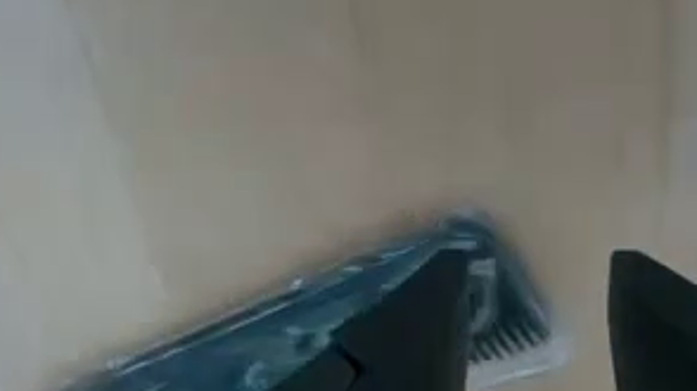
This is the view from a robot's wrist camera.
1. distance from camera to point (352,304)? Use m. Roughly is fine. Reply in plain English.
Seen from the camera, point (352,304) lies at a depth of 0.14 meters.
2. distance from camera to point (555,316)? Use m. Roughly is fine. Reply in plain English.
Seen from the camera, point (555,316) lies at a depth of 0.14 meters.
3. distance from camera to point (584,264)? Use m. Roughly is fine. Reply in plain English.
Seen from the camera, point (584,264) lies at a depth of 0.13 meters.
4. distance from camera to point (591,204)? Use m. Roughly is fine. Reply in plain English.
Seen from the camera, point (591,204) lies at a depth of 0.12 meters.
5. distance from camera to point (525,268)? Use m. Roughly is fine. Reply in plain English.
Seen from the camera, point (525,268) lies at a depth of 0.13 meters.
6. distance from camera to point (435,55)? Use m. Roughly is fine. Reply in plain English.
Seen from the camera, point (435,55) lies at a depth of 0.12 meters.
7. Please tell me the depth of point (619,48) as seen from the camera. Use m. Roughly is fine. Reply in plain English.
Point (619,48) appears at a camera distance of 0.11 meters.
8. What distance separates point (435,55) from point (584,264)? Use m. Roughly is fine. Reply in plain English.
Point (435,55) and point (584,264) sit about 0.05 meters from each other.
